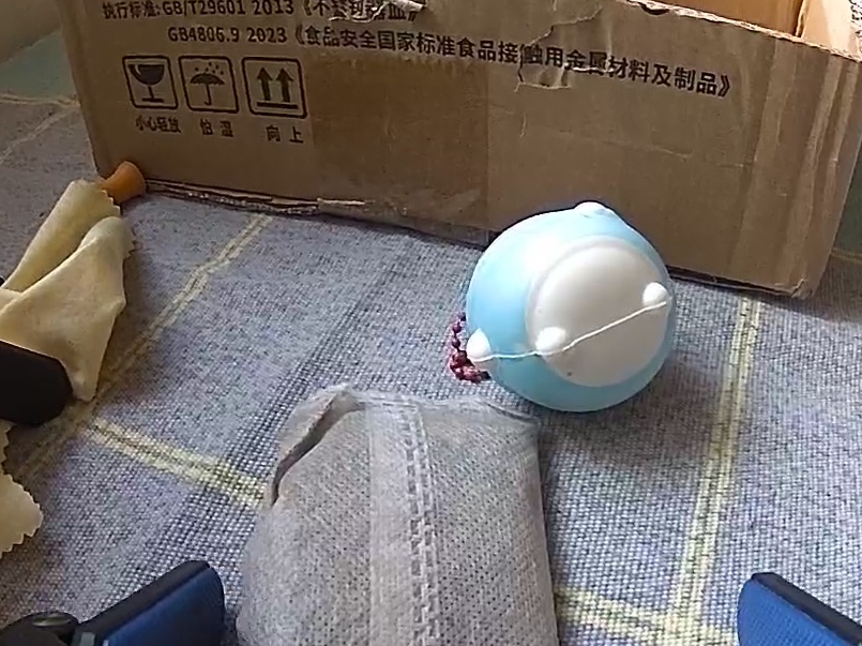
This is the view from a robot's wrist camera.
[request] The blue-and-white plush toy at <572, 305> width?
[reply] Just about 4.6 cm.
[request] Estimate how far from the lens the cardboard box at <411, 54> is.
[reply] The depth is 19.8 cm.
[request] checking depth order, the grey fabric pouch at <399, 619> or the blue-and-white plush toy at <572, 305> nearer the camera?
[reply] It looks like the grey fabric pouch is nearer.
